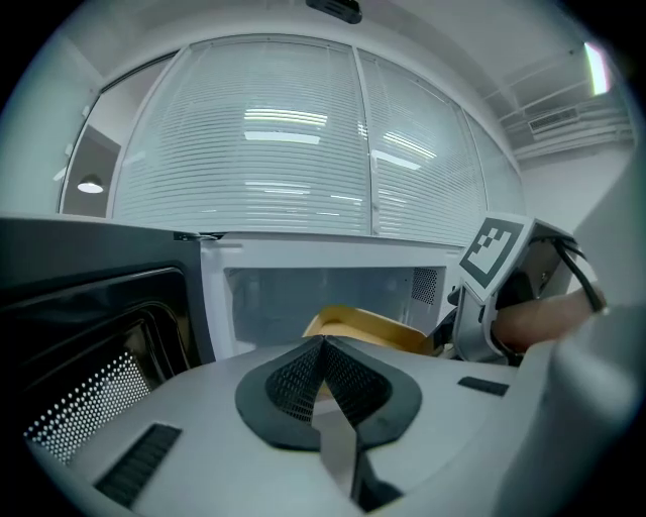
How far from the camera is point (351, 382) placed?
73mm

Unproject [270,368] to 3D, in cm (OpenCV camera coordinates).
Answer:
(-2.6, 5.3, 6.3)

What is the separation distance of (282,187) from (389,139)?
1.777 ft

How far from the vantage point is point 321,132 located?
499 millimetres

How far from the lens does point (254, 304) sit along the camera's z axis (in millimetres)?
352

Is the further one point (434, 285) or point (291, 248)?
point (434, 285)

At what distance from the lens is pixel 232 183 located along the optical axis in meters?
0.447

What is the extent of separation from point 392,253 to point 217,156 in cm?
64.5

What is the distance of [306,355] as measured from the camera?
0.274 feet

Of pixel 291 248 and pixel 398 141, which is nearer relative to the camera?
pixel 291 248

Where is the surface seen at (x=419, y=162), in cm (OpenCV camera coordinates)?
(48.4, -48.8, 60.7)

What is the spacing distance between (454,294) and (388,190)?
1.901 feet

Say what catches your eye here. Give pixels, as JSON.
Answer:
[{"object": "dark-windowed open door", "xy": [90, 332]}]

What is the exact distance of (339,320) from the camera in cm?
22.8

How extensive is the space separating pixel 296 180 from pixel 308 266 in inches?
18.29

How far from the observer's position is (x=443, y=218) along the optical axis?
660 millimetres

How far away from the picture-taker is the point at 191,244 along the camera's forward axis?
3.35 inches

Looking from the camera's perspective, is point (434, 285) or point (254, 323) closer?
point (434, 285)
